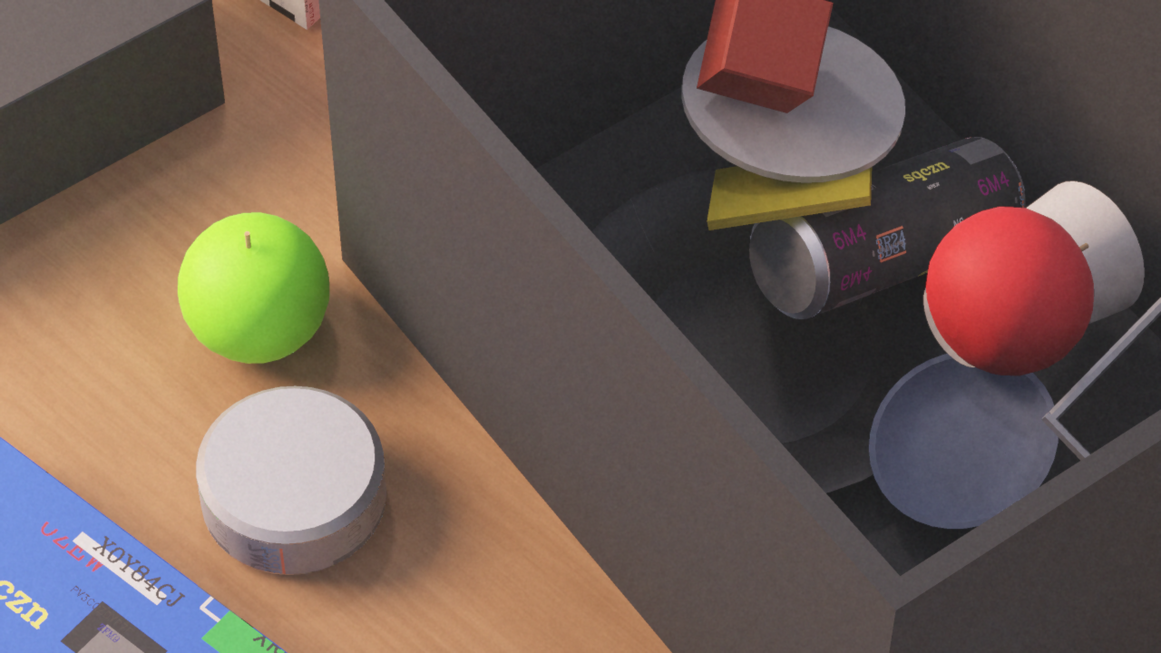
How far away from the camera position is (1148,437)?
1.342 m

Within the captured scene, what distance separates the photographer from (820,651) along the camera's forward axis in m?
1.383

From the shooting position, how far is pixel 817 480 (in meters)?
1.565

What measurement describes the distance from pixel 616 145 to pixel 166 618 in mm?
354

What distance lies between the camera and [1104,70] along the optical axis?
61.22 inches

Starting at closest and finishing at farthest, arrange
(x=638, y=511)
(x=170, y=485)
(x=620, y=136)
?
(x=638, y=511) → (x=170, y=485) → (x=620, y=136)

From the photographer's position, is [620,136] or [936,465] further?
[620,136]

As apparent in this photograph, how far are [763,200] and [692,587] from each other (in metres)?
0.192

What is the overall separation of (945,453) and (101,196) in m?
0.436

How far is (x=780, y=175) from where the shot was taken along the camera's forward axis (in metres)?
1.557

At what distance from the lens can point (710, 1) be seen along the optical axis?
66.24 inches

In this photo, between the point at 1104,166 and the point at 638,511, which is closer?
the point at 638,511

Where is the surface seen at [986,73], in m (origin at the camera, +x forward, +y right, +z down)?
(1.649, 0.195, -0.121)

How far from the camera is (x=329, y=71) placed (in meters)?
1.540

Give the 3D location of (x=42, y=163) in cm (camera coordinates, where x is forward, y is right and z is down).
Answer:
(166.0, -26.0, -7.9)

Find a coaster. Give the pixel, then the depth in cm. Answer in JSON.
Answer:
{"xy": [814, 129], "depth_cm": 157.8}

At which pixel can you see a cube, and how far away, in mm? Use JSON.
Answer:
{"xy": [765, 51], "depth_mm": 1539}

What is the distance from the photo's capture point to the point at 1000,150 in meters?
1.617

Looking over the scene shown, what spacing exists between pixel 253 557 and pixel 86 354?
15.0 centimetres
